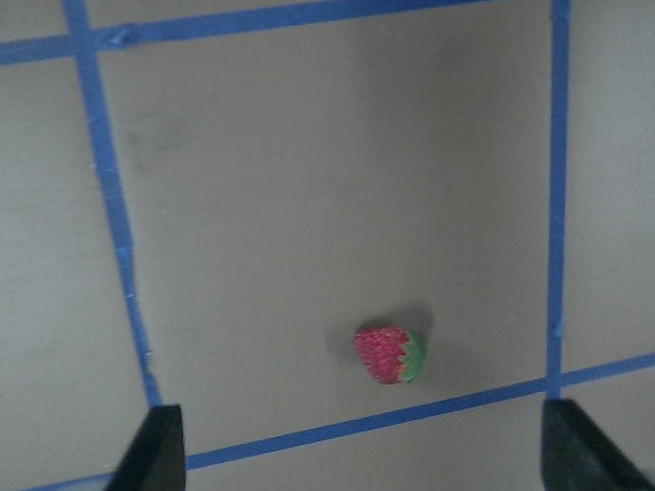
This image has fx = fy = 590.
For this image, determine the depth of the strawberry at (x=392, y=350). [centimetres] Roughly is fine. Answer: Approximately 32cm.
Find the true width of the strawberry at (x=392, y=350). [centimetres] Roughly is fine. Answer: Maybe 4cm.
